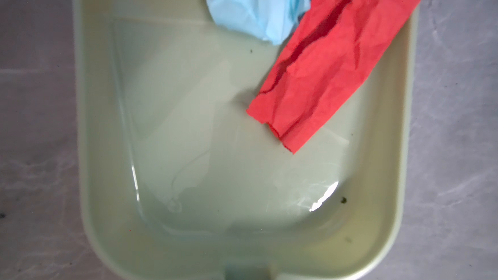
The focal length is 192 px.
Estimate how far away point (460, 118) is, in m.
0.101
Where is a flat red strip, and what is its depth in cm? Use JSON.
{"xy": [322, 78], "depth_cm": 8.2}
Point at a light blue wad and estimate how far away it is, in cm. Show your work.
Position in the image: (253, 16)
Endpoints: (213, 20), (298, 20)
Apparent size = 298 - 213 = 85 px
Real size ≈ 3.5 cm
Depth = focal length × real size / apparent size = 192 × 3.5 / 85 = 7.9 cm
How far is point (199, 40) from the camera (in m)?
0.083
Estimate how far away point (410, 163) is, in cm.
10.3
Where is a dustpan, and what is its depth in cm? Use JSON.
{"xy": [202, 128], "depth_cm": 8.9}
